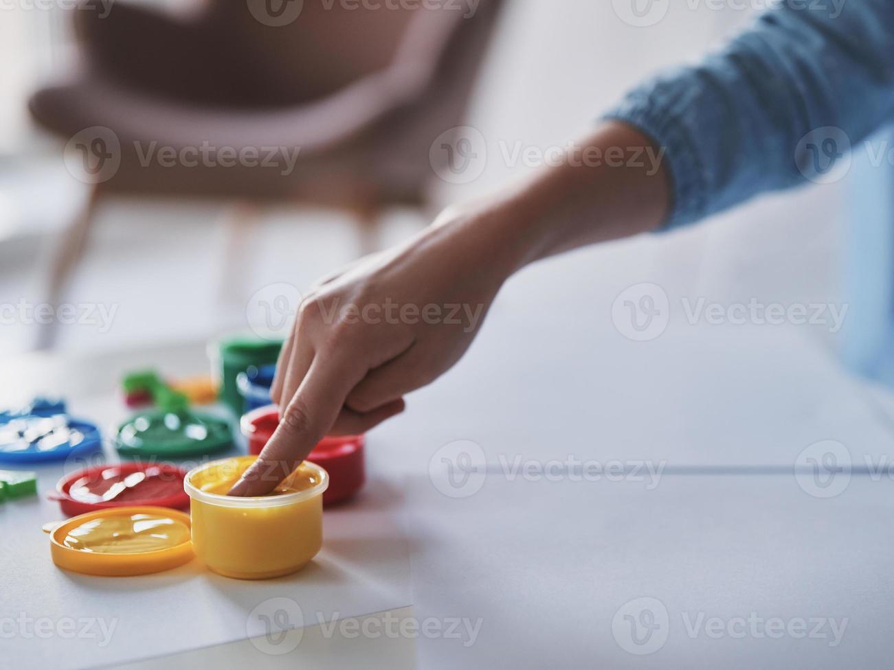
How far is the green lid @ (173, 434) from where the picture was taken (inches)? 25.5 inches
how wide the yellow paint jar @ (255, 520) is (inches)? 1.8 inches
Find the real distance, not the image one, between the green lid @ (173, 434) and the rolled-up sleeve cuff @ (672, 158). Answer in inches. 9.9 inches
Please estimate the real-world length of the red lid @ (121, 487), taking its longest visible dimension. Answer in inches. 2.1 inches
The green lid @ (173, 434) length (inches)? 2.0 inches
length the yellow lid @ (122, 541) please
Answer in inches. 2.0 inches
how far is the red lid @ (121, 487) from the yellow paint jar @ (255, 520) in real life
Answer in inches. 3.6 inches
